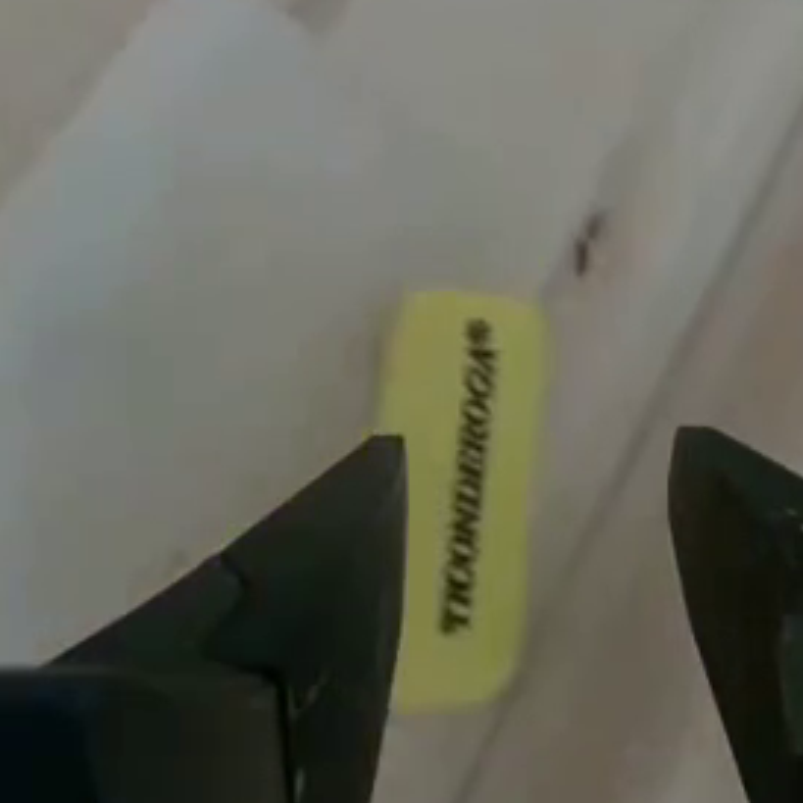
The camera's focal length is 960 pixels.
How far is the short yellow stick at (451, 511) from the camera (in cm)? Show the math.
Real size ≈ 6.0 cm
Edges: (433, 714), (471, 292)
Apparent size = √((471 − 433)² + (714 − 292)²) = 424 px
Depth = focal length × real size / apparent size = 960 × 6.0 / 424 = 13.6 cm
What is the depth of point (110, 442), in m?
0.123
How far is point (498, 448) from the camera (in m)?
0.139
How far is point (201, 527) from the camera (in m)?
0.126
